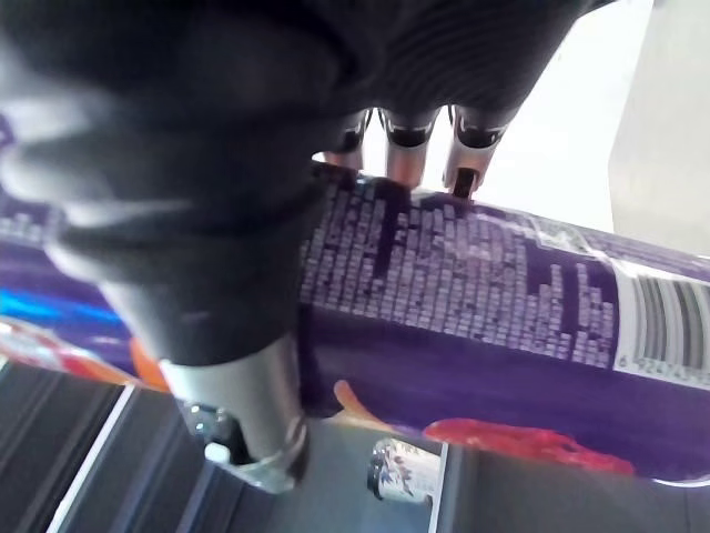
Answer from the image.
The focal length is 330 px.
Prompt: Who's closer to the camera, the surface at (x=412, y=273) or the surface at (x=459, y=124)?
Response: The surface at (x=412, y=273).

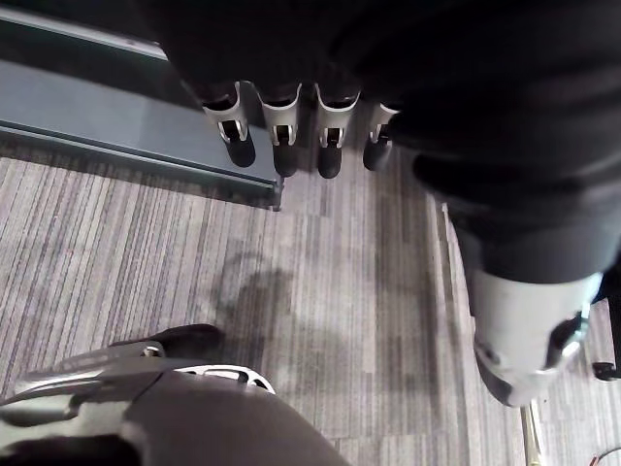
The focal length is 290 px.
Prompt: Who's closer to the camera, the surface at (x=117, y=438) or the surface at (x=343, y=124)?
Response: The surface at (x=117, y=438).

